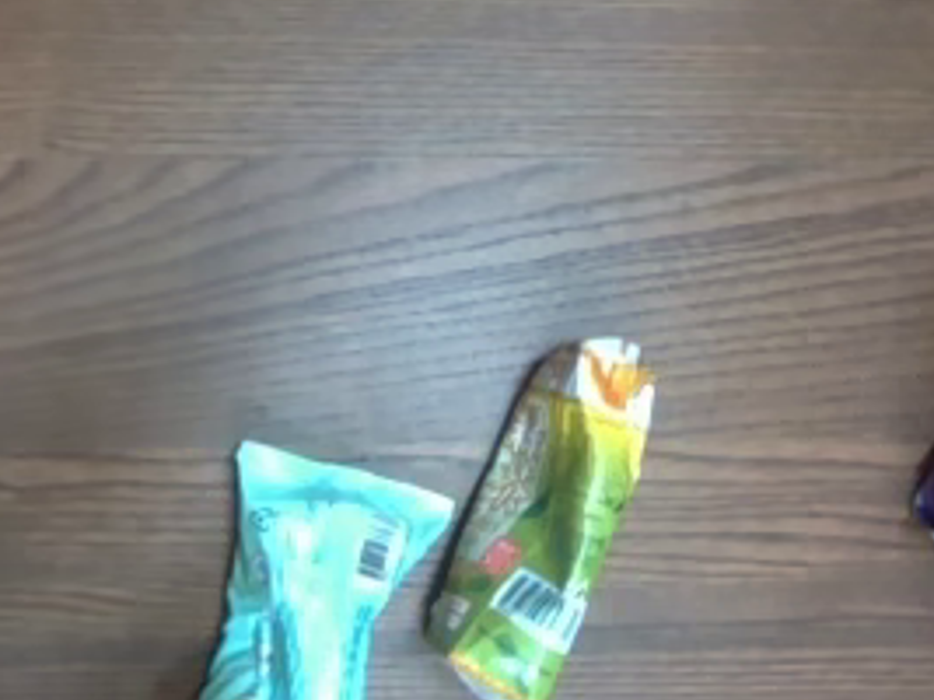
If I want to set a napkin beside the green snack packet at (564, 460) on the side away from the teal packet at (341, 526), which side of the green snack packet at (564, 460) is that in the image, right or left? right
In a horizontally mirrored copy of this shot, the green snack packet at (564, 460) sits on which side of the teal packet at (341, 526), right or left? left
